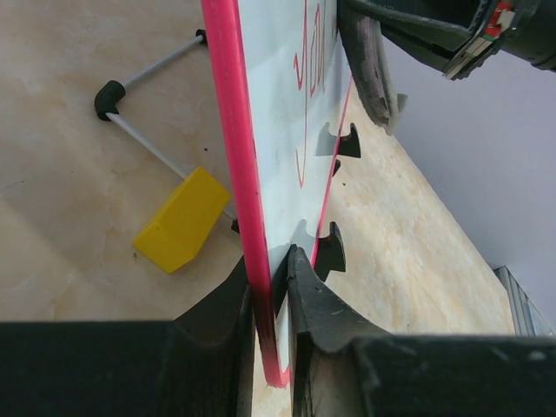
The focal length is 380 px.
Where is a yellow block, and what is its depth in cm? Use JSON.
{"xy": [169, 241], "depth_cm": 18.0}
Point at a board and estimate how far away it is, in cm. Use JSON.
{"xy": [277, 56], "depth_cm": 10.2}
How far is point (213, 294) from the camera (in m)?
0.103
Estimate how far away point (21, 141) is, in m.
0.167
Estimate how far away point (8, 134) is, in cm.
16.5
